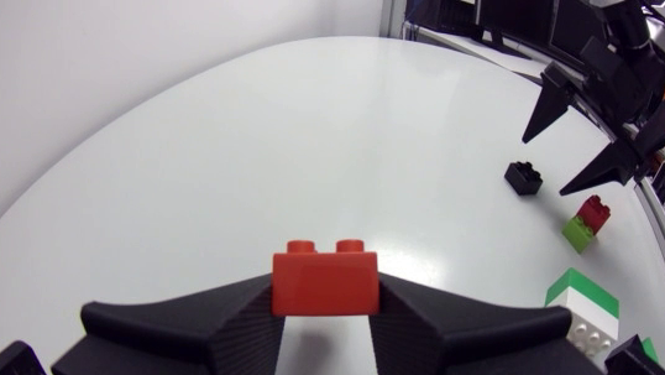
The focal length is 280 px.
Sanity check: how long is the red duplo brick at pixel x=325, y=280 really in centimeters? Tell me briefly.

Somewhere around 3.4 cm.

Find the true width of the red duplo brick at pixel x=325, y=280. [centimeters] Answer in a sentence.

I'd estimate 2.0 cm.

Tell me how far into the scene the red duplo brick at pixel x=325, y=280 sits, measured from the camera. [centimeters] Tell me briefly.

Roughly 8.6 cm from the viewpoint.

